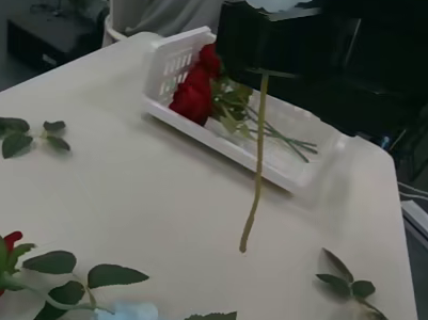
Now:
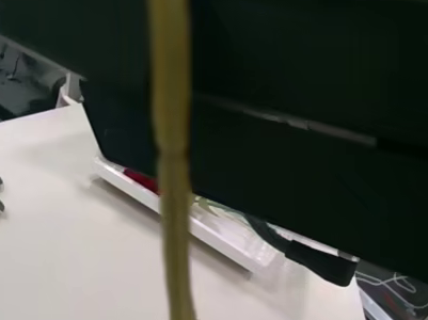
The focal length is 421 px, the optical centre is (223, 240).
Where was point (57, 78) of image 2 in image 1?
[100, 9]
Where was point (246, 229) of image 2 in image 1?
[287, 153]
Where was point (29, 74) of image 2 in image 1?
[73, 8]
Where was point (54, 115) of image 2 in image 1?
[104, 54]
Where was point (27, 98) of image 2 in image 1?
[74, 34]
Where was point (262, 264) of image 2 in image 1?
[302, 184]
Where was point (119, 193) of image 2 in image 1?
[166, 126]
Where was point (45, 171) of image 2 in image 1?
[100, 111]
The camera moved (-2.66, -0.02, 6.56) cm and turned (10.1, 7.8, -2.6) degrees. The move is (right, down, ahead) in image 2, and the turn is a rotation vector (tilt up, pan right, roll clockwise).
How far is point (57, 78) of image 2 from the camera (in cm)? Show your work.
Same point in image 1: (100, 9)
Lens distortion: small
Without the rotation = (100, 9) rotated by (-10.1, -7.8, 2.6) degrees = (56, 84)
Disparity in y = 84 - 78 = 6 px, too small to triangulate
Depth ≈ 228.5 cm
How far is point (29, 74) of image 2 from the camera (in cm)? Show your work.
Same point in image 1: (73, 8)
Lens distortion: small
Without the rotation = (73, 8) rotated by (-10.1, -7.8, 2.6) degrees = (29, 80)
Disparity in y = 80 - 74 = 6 px, too small to triangulate
Depth ≈ 236.8 cm
